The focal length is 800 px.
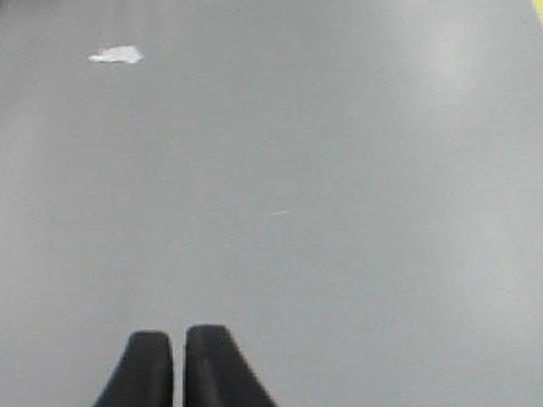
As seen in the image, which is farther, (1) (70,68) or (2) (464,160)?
(1) (70,68)

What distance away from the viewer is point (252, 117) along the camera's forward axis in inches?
71.75

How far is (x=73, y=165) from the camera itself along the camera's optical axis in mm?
1643

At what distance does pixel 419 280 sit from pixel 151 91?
779mm

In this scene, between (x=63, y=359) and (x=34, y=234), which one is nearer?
(x=63, y=359)

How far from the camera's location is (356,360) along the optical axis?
4.397ft

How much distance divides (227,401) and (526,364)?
1369 mm

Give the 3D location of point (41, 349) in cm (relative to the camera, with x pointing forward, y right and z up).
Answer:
(128.8, -37.8, -24.2)

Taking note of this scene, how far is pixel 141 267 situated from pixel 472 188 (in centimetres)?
71.1

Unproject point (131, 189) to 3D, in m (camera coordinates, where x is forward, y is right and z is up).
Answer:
(1.601, -0.283, 0.027)

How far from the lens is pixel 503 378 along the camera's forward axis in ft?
4.423

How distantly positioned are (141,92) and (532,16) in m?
1.119

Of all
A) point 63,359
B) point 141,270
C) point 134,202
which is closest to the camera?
point 63,359

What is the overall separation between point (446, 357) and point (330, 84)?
2.643 feet

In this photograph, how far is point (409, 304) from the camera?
4.746ft

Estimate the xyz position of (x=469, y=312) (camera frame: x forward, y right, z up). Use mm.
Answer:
(1444, 338, -188)

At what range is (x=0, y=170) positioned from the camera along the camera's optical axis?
1.608 m

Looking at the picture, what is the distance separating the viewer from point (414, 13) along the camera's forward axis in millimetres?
2245

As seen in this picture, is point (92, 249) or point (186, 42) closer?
point (92, 249)

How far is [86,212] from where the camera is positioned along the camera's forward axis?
1539 millimetres

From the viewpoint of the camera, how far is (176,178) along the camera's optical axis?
1640 mm

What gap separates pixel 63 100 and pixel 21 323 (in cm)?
66.4

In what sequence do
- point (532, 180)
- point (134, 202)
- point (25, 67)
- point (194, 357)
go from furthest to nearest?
point (25, 67) → point (532, 180) → point (134, 202) → point (194, 357)
